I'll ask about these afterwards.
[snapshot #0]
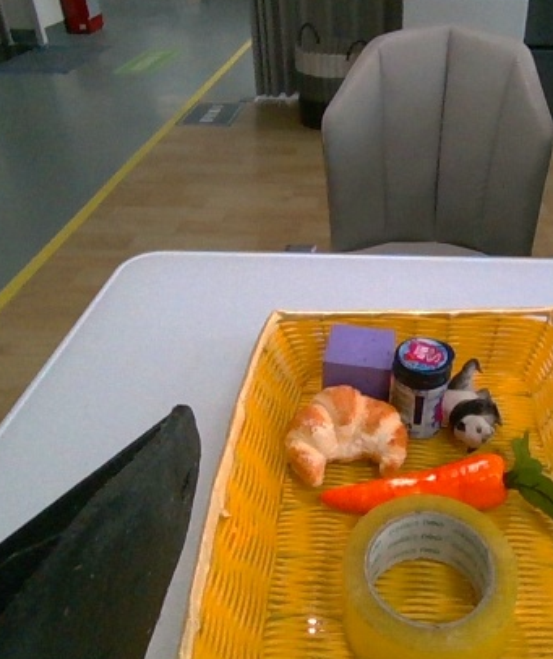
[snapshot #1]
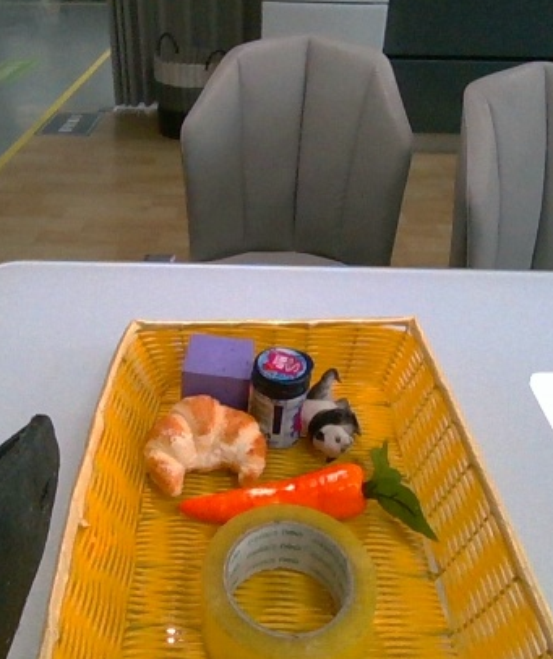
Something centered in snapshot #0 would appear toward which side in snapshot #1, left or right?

left

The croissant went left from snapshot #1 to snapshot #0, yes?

no

